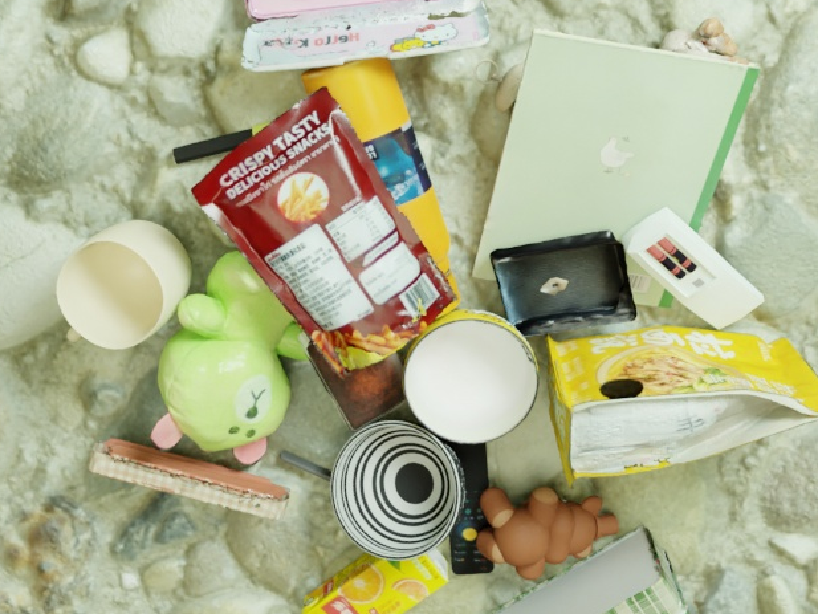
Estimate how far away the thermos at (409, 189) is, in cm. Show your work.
Edge pixels: (302, 73), (457, 298)
Real span parallel to the image plane ≈ 23.3 cm
Apparent span = √((457 − 302)² + (298 − 73)²) = 273 px
Focal length ≈ 1220 px
Distance = focal length × real span ÷ apparent span = 1220 × 23.3 ÷ 273 = 104.1 cm
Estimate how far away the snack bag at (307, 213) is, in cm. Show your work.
Edge pixels: (253, 135), (406, 345)
Real span parallel to the image plane ≈ 20.9 cm
Apparent span = √((406 − 253)² + (345 − 135)²) = 260 px
Distance = focal length × real span ÷ apparent span = 1220 × 20.9 ÷ 260 = 98.1 cm
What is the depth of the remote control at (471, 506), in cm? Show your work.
Edge pixels: (465, 444), (472, 574)
Real span parallel to the image plane ≈ 12.2 cm
Apparent span = √((472 − 465)² + (574 − 444)²) = 130 px
Distance = focal length × real span ÷ apparent span = 1220 × 12.2 ÷ 130 = 114.5 cm
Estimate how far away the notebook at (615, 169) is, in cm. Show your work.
Edge pixels: (549, 31), (489, 279)
Real span parallel to the image plane ≈ 21.3 cm
Apparent span = √((549 − 489)² + (279 − 31)²) = 255 px
Distance = focal length × real span ÷ apparent span = 1220 × 21.3 ÷ 255 = 101.9 cm
